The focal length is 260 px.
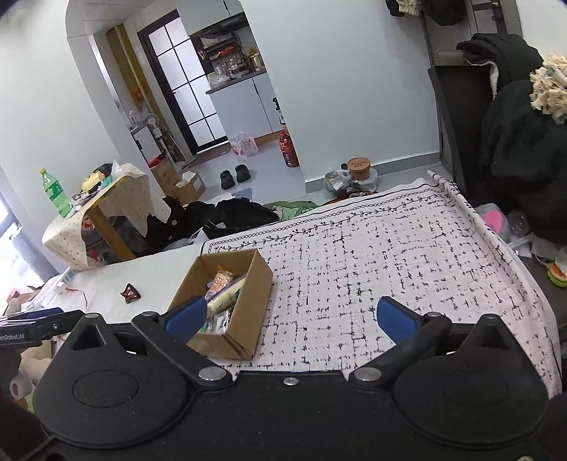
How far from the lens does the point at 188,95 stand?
9.046 ft

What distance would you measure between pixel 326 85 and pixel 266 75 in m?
1.26

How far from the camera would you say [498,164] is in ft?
1.17

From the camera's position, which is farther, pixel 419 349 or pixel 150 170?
pixel 150 170

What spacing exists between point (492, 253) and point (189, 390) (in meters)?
0.51

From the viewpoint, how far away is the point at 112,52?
2.11 metres

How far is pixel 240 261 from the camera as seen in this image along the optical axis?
0.54m

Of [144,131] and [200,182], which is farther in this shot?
[144,131]

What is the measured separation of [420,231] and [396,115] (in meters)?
1.13

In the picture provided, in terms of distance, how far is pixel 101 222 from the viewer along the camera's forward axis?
1002 mm

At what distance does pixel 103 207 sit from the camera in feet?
4.07

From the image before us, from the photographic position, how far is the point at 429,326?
77 millimetres

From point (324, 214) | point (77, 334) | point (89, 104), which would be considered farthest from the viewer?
point (89, 104)

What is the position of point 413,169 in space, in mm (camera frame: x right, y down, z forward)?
(773, -407, 1517)

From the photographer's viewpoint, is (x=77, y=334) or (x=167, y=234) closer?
(x=77, y=334)

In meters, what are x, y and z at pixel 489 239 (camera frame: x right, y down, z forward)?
(0.354, 0.010, 0.375)

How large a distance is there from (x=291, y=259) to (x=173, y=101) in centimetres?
314.9

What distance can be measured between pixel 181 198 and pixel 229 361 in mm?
1871

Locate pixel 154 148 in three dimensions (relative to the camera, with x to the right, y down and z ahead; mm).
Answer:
(-1598, -1004, 2687)

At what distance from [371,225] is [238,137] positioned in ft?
7.36

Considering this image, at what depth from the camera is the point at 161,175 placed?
6.395ft

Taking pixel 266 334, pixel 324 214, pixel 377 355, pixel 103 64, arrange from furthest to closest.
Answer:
pixel 103 64, pixel 324 214, pixel 266 334, pixel 377 355

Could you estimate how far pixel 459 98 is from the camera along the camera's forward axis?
420mm
